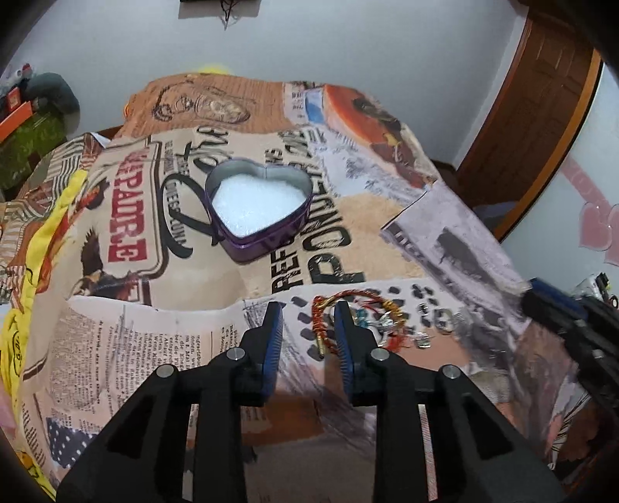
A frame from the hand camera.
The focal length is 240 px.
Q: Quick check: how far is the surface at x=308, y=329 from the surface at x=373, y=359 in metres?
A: 0.069 m
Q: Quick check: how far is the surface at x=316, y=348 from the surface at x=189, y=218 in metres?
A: 0.170 m
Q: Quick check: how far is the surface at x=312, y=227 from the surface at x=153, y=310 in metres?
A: 0.155 m
